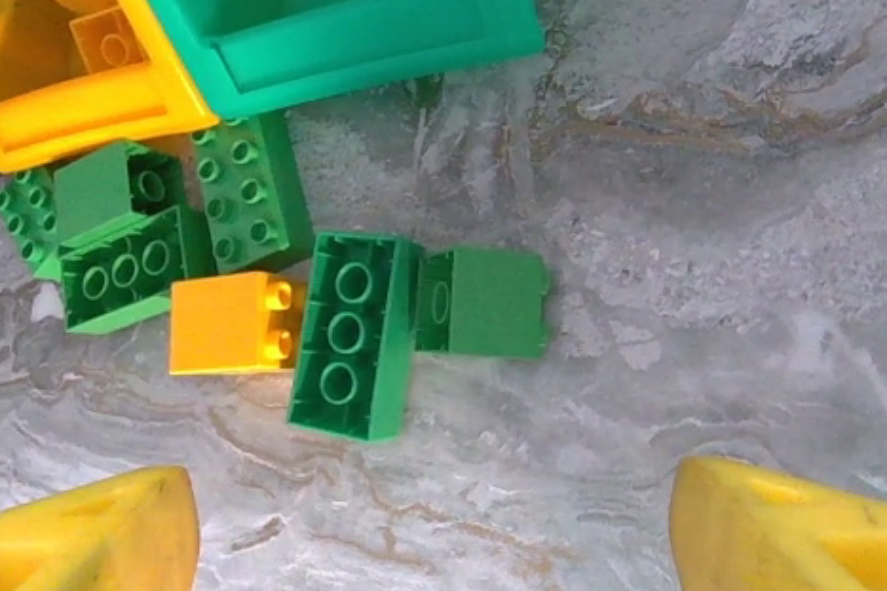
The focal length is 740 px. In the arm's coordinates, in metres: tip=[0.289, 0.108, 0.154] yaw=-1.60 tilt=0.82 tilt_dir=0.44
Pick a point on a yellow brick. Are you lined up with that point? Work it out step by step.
Yellow brick: pixel (225, 325)
Where the gripper would land, going straight down: (643, 451)
Gap right in the picture ≈ -0.126 m
Gap up in the picture ≈ 0.041 m
Picture right, in the arm's axes = (cos(yaw), sin(yaw)) = (cos(-1.60), sin(-1.60)) = (-0.029, -1.000)
Picture up, in the arm's axes = (-sin(yaw), cos(yaw)) = (1.000, -0.029)
Move = gap right × picture right + gap up × picture up = -0.126 × (-0.029, -1.000) + 0.041 × (1.000, -0.029) = (0.045, 0.125) m
Goal = tip + move = (0.289, 0.108) + (0.045, 0.125) = (0.334, 0.233) m
Distance to move = √(0.045² + 0.125²) = 0.133 m
Lined up (within 0.02 m)? 0.133 ≥ 0.02, so no
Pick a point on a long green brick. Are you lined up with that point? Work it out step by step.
Long green brick: pixel (358, 331)
Where the gripper would land, going straight down: (643, 451)
Gap right in the picture ≈ -0.086 m
Gap up in the picture ≈ 0.039 m
Picture right, in the arm's axes = (cos(yaw), sin(yaw)) = (cos(-1.60), sin(-1.60)) = (-0.029, -1.000)
Picture up, in the arm's axes = (-sin(yaw), cos(yaw)) = (1.000, -0.029)
Move = gap right × picture right + gap up × picture up = -0.086 × (-0.029, -1.000) + 0.039 × (1.000, -0.029) = (0.041, 0.085) m
Goal = tip + move = (0.289, 0.108) + (0.041, 0.085) = (0.330, 0.193) m
Distance to move = √(0.041² + 0.085²) = 0.094 m
Lined up (within 0.02 m)? 0.094 ≥ 0.02, so no
